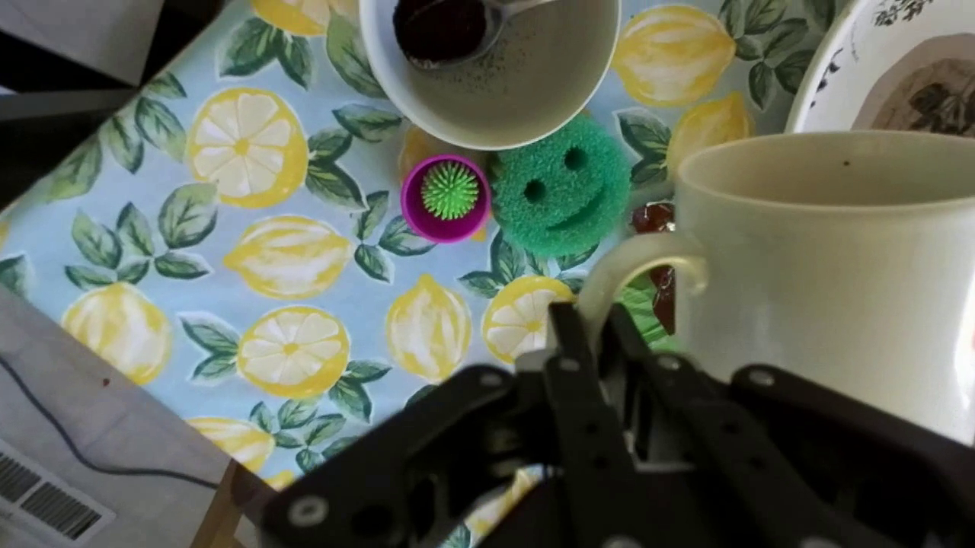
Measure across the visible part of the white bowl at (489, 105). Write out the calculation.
Physical size ≈ 13.2 cm
Edge pixels: (375, 74), (604, 74)
Size in pixels = 604 − 375 = 229 px
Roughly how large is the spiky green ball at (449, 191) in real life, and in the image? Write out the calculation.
Physical size ≈ 3.8 cm
Edge pixels: (449, 161), (449, 219)
Size in pixels = 219 − 161 = 58 px
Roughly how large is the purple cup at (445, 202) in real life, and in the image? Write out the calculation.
Physical size ≈ 5.9 cm
Edge pixels: (445, 154), (445, 243)
Size in pixels = 243 − 154 = 89 px
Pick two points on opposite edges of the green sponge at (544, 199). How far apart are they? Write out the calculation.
Physical size ≈ 9.7 cm
Edge pixels: (497, 221), (627, 162)
Size in pixels = √((627 − 497)² + (221 − 162)²) = 143 px
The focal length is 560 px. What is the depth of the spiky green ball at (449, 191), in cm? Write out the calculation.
Depth = focal length × physical size ÷ size in pixels = 560 × 3.8 ÷ 58 = 36.7 cm
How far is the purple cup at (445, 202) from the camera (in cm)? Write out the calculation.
Depth = focal length × physical size ÷ size in pixels = 560 × 5.9 ÷ 89 = 37.1 cm
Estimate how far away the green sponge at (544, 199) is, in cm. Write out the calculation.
Depth = focal length × physical size ÷ size in pixels = 560 × 9.7 ÷ 143 = 38.0 cm
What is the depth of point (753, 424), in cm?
9.8
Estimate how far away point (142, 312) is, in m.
0.392
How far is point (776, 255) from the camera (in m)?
0.135
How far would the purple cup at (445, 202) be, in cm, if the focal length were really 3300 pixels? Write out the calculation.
Depth = focal length × physical size ÷ size in pixels = 3300 × 5.9 ÷ 89 = 218.8 cm
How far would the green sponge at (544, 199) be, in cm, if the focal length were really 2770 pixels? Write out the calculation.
Depth = focal length × physical size ÷ size in pixels = 2770 × 9.7 ÷ 143 = 187.9 cm
